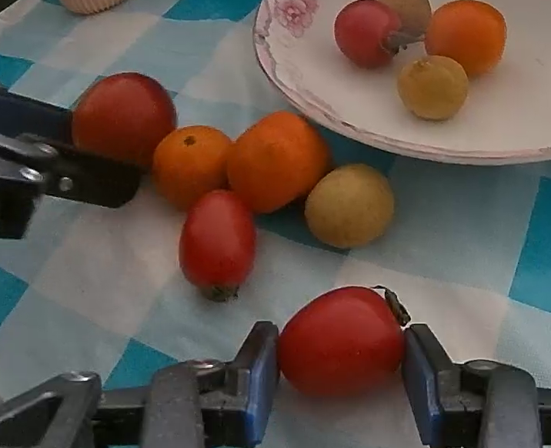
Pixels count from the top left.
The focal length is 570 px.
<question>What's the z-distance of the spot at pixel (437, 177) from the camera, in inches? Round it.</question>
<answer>About 8 inches</answer>
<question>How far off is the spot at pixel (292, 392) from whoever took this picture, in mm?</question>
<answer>About 166 millimeters</answer>
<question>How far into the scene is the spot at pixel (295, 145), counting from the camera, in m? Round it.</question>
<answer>About 0.19 meters</answer>
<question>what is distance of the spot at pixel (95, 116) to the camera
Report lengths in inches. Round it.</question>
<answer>About 8 inches</answer>
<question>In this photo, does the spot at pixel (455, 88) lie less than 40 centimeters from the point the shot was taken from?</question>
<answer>Yes</answer>
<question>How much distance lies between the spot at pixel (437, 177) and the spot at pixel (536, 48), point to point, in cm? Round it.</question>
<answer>About 9 centimeters</answer>
